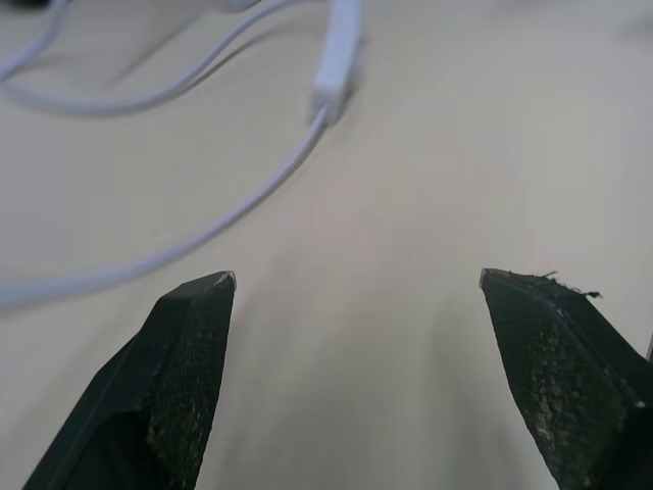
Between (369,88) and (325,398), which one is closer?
(325,398)

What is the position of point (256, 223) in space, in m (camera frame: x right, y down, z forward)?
(-0.027, -0.009, 0.156)

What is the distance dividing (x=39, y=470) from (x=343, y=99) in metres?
0.18

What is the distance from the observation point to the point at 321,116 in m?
0.18

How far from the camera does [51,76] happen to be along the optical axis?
211 mm

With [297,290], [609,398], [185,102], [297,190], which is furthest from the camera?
[185,102]

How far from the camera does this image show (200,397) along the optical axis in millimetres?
76

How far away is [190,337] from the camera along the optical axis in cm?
7.2

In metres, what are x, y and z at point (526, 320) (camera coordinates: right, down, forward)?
(0.040, 0.015, 0.080)

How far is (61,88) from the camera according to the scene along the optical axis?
20.5 centimetres

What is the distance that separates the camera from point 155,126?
0.622 feet

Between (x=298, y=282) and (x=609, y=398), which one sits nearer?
(x=609, y=398)

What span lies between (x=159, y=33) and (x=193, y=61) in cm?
3.7

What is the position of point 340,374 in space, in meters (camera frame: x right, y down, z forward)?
(0.004, 0.038, 0.121)

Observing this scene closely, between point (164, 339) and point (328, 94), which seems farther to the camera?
point (328, 94)

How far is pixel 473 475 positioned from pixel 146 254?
0.13 m

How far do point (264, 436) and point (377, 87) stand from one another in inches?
6.38

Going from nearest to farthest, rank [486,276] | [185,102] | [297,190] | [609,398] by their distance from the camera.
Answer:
[609,398], [486,276], [297,190], [185,102]

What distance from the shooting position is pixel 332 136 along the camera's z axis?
18.0cm

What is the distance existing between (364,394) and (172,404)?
6.6 centimetres

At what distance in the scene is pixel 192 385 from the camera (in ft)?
0.23

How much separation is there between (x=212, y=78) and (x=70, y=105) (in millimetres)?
71

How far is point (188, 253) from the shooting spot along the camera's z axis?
0.15 meters
